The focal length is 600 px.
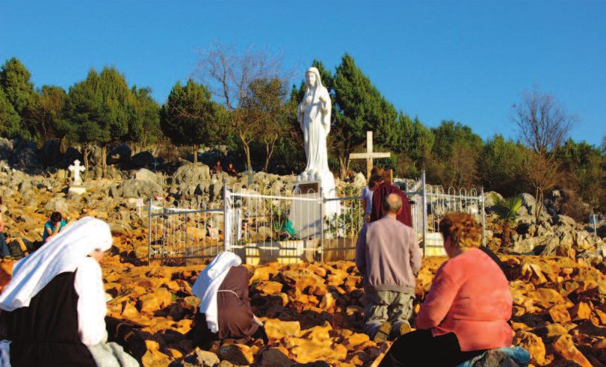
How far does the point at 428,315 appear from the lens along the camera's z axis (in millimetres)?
3346

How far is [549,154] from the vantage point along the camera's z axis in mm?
30281

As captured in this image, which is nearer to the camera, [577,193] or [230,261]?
[230,261]

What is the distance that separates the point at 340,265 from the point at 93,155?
31.0m

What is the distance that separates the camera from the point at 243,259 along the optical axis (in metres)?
9.77

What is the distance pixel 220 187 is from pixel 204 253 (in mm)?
13077

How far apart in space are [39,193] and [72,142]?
13.7 meters

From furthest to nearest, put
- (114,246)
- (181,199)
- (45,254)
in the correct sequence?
(181,199) > (114,246) > (45,254)

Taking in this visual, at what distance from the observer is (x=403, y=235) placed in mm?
5496

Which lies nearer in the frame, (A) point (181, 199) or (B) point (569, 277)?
(B) point (569, 277)

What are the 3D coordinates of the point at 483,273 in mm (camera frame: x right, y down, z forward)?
(1005, 502, 3332)

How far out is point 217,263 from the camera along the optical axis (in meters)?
5.32

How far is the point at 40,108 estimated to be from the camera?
44000 mm

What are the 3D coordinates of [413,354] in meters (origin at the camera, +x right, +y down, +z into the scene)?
(0.62, 0.96, 3.37)

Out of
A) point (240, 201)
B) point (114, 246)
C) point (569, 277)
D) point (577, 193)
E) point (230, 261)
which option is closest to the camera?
point (230, 261)

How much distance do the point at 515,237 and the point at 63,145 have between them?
32585 millimetres

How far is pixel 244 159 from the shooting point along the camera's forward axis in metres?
37.6

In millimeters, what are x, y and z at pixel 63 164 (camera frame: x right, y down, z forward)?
(-14629, -1189, 36688)

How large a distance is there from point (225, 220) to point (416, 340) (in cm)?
604

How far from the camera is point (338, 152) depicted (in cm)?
3519

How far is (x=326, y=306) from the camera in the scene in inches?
266

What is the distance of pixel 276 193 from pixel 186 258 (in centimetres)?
965
